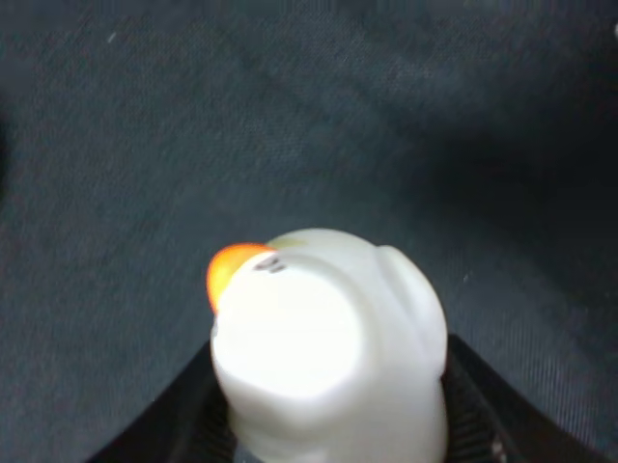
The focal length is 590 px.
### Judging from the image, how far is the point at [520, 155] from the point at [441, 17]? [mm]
72 millimetres

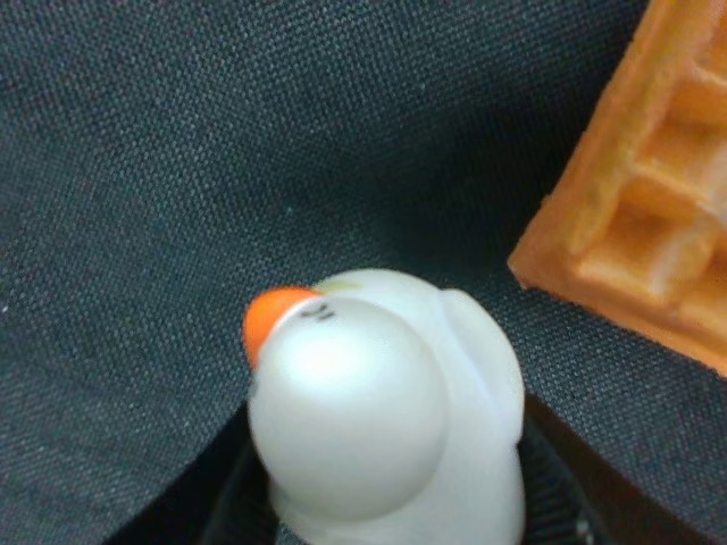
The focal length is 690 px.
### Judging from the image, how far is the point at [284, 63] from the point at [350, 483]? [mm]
119 millimetres

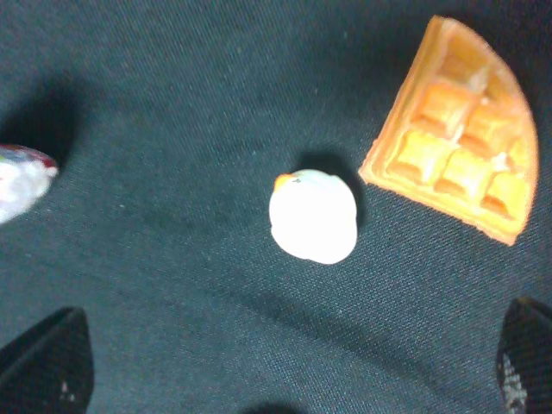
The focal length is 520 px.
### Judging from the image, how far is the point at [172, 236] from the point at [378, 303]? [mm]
120 millimetres

